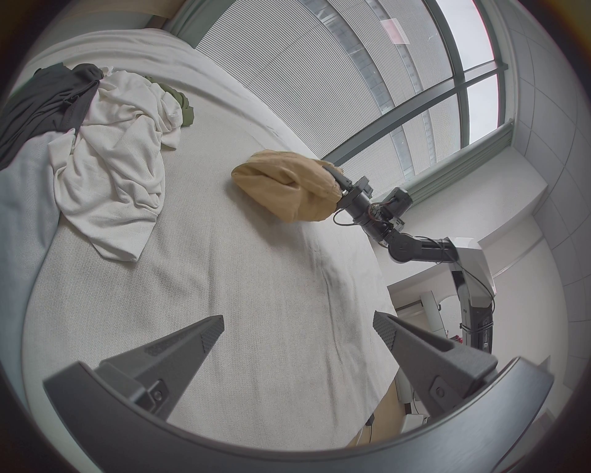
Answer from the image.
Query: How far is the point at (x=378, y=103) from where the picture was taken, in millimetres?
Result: About 966 millimetres.
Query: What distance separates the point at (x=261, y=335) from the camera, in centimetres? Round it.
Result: About 18 centimetres.
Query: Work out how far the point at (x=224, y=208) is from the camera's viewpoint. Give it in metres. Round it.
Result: About 0.23 metres.
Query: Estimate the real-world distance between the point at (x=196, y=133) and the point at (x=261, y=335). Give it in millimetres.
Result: About 367 millimetres.
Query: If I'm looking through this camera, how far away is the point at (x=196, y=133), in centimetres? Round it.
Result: About 25 centimetres.
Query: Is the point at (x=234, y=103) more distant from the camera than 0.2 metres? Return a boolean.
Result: True
